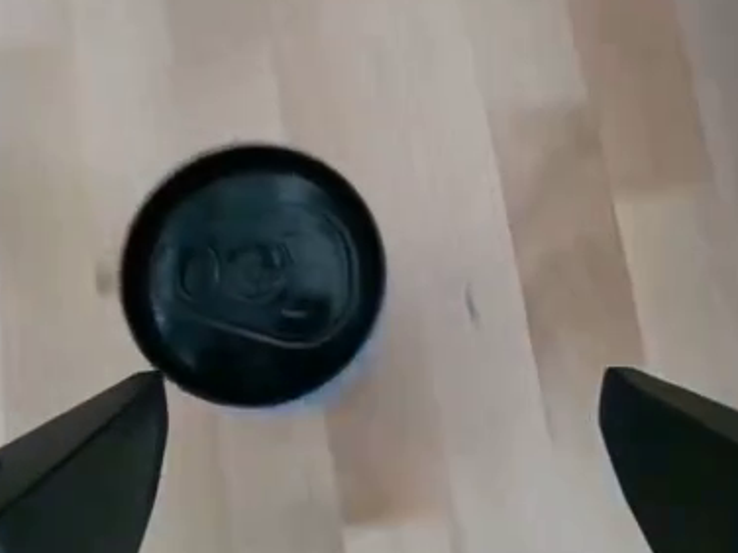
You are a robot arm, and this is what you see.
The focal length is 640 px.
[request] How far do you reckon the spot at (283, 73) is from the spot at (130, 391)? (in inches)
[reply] 9.3 inches
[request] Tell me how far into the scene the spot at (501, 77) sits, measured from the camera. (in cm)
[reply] 30.2 centimetres
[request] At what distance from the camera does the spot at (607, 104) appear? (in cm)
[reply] 30.1 centimetres
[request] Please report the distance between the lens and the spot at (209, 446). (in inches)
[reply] 10.5 inches
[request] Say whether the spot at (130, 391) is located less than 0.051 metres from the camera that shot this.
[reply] no
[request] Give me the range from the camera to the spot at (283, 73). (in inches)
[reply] 11.8 inches
